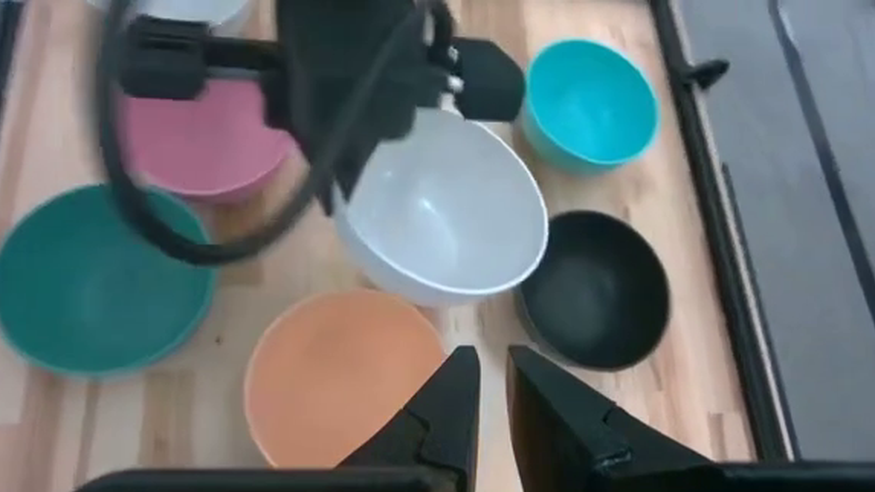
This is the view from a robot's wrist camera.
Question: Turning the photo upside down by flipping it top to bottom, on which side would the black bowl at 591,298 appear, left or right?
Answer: right

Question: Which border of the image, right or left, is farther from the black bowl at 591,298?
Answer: left

